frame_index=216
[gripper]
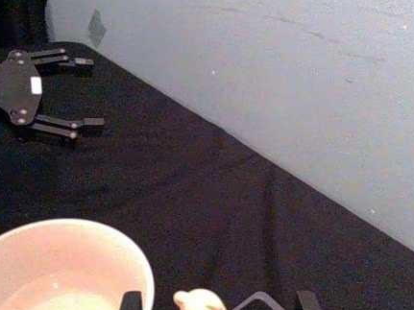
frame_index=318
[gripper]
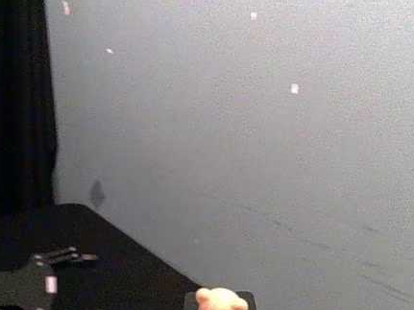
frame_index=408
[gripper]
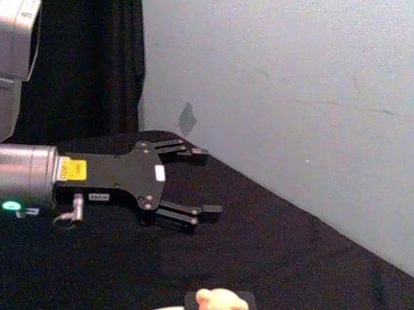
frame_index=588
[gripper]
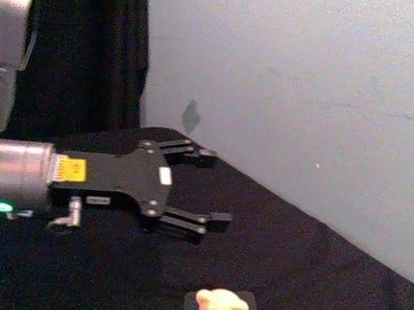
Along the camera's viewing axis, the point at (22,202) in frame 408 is 321 mm out.
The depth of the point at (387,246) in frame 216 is 405 mm.
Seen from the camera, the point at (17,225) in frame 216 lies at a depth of 374 mm.
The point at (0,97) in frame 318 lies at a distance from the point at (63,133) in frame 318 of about 168 mm.
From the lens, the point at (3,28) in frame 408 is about 222 mm away.
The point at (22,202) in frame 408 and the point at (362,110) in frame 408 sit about 404 mm from each other.
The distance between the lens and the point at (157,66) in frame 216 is 664 mm.
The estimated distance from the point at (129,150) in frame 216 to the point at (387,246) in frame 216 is 335 mm.
